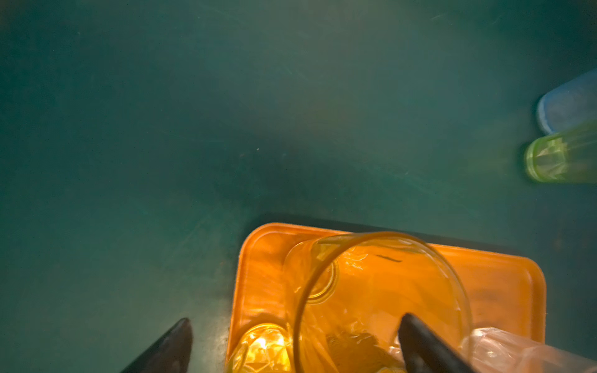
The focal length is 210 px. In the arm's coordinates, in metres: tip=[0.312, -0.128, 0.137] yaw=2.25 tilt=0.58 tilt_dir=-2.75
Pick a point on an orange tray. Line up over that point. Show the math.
Orange tray: pixel (502, 280)
Going straight down, the gripper lands at: (270, 271)
Offset right in the picture ≈ 0.295 m
Offset up in the picture ≈ -0.021 m
Picture right, in the arm's axes = (cos(yaw), sin(yaw)) = (cos(2.25), sin(2.25)) = (-0.628, 0.778)
Picture up, in the arm's axes = (-sin(yaw), cos(yaw)) = (-0.778, -0.628)
Move = offset right · picture right + offset up · picture up = 0.295 · (-0.628, 0.778) + (-0.021) · (-0.778, -0.628) = (-0.169, 0.243) m
Target = tip + move = (0.312, -0.128) + (-0.169, 0.243) = (0.143, 0.115) m
Length of the move = √((-0.169)² + 0.243²) = 0.296 m
Already lined up (within 0.02 m)? 0.296 ≥ 0.02, so no
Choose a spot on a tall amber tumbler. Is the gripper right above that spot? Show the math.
Tall amber tumbler: pixel (357, 278)
Going straight down, the gripper lands at: (270, 271)
Offset right in the picture ≈ 0.094 m
Offset up in the picture ≈ -0.011 m
Picture right, in the arm's axes = (cos(yaw), sin(yaw)) = (cos(2.25), sin(2.25)) = (-0.628, 0.778)
Picture up, in the arm's axes = (-sin(yaw), cos(yaw)) = (-0.778, -0.628)
Move = offset right · picture right + offset up · picture up = 0.094 · (-0.628, 0.778) + (-0.011) · (-0.778, -0.628) = (-0.050, 0.080) m
Target = tip + move = (0.312, -0.128) + (-0.050, 0.080) = (0.262, -0.048) m
Length of the move = √((-0.050)² + 0.080²) = 0.094 m
Lined up (within 0.02 m)? 0.094 ≥ 0.02, so no
